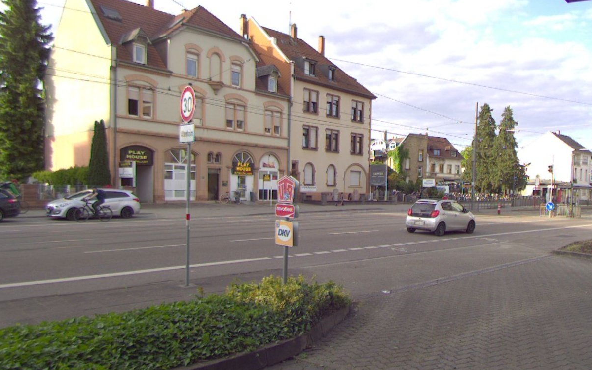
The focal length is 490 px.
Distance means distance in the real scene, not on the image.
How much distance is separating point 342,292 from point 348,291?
151 millimetres

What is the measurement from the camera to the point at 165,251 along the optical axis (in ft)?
41.7

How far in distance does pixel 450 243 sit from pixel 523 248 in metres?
2.38

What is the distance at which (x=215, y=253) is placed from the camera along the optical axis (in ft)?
41.4

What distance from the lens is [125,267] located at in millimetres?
10572

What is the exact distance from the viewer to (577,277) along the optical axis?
8809mm

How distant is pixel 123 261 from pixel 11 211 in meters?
14.8

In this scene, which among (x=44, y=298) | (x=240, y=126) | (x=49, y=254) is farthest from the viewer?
(x=240, y=126)

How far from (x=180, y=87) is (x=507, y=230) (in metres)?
16.8

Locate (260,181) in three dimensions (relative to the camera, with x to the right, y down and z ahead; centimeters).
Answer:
(-303, -28, 4350)

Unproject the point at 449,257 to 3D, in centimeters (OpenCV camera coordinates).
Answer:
(398, 179, 1217)

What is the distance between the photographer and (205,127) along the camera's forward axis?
129ft

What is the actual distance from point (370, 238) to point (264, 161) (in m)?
27.9

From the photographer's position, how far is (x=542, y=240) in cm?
1638

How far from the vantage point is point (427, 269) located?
10422mm

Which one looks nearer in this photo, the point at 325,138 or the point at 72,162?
the point at 72,162

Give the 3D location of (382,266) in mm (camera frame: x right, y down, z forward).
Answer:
(1962, 1776, 10825)

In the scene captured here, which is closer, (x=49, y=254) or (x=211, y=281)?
(x=211, y=281)

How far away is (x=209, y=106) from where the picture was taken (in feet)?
130

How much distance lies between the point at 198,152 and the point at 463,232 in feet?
81.2

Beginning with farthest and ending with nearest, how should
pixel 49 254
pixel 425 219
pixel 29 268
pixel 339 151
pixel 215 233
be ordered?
pixel 339 151
pixel 425 219
pixel 215 233
pixel 49 254
pixel 29 268

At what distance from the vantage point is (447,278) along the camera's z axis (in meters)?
9.19

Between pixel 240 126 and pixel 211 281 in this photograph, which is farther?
pixel 240 126
